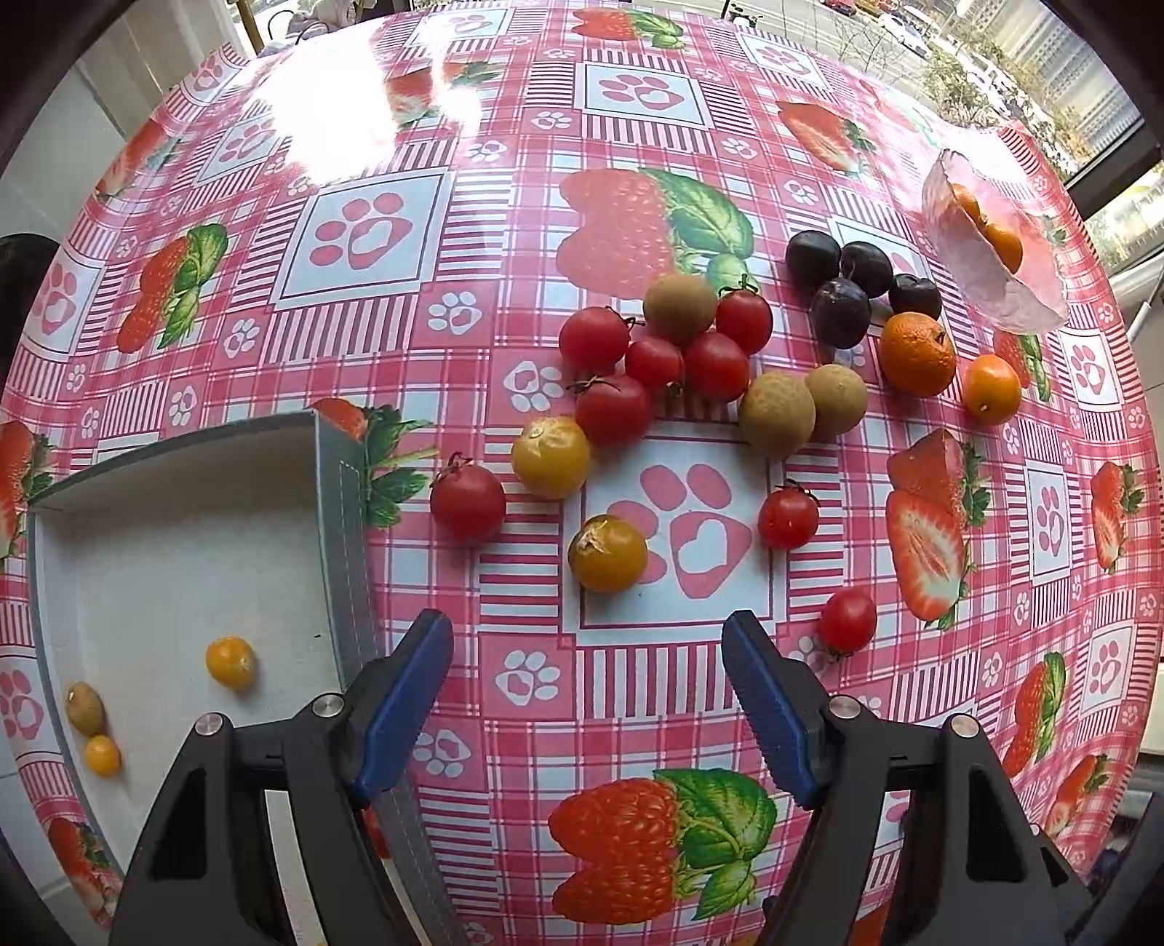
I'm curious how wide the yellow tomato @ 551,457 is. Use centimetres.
2.3cm
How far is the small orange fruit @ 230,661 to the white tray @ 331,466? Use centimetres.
7.9cm
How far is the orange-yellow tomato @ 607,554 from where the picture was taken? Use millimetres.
122mm
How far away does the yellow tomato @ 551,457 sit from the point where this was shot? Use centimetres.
12.4cm
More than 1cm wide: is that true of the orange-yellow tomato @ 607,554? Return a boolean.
true
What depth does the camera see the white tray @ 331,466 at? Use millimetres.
109mm
